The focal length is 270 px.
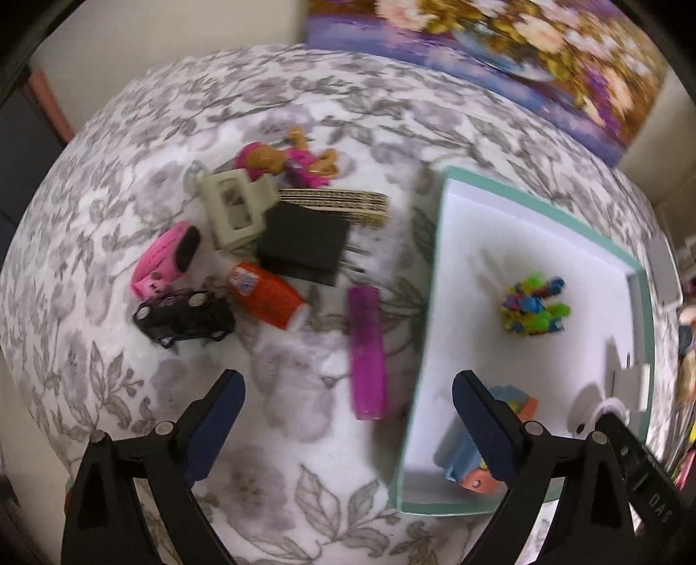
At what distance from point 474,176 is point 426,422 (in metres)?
0.180

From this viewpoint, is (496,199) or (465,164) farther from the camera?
(465,164)

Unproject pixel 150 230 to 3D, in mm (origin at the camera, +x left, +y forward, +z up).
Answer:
(174, 185, 61)

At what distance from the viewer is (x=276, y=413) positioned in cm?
14.9

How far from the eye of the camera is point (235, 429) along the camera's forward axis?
14.4 cm

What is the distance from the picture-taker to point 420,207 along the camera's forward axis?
0.196 metres

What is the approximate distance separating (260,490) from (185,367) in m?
0.096

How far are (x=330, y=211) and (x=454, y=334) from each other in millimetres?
117

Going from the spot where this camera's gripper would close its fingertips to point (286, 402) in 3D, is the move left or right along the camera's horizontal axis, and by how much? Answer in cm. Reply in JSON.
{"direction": "left", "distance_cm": 3.7}

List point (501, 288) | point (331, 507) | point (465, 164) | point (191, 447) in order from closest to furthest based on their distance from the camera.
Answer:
point (191, 447) < point (331, 507) < point (501, 288) < point (465, 164)

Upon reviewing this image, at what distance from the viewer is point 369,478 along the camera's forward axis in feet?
0.454

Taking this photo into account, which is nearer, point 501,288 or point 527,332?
point 527,332

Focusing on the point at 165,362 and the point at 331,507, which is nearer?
the point at 331,507

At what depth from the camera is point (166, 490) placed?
0.135 feet

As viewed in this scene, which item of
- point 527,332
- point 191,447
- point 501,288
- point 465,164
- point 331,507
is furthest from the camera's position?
point 465,164

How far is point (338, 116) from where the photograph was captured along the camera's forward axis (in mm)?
227

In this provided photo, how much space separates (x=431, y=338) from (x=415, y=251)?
0.063m

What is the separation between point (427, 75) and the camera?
27.2 centimetres

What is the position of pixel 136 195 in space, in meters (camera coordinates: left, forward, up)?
(0.216, 0.196, 0.106)

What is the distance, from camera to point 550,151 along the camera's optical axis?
238 mm

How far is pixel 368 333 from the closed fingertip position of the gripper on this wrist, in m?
0.033

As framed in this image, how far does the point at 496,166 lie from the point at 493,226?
8.5cm

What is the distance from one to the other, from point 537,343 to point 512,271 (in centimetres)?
5.9

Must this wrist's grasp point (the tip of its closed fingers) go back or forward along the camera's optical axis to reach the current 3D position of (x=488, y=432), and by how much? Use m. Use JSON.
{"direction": "back", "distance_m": 0.056}

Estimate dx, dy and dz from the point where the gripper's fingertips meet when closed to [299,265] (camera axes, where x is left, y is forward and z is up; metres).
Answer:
(0.027, 0.024, 0.054)

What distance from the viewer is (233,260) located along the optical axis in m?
0.164

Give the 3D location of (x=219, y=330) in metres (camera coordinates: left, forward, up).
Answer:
(0.079, 0.153, -0.020)
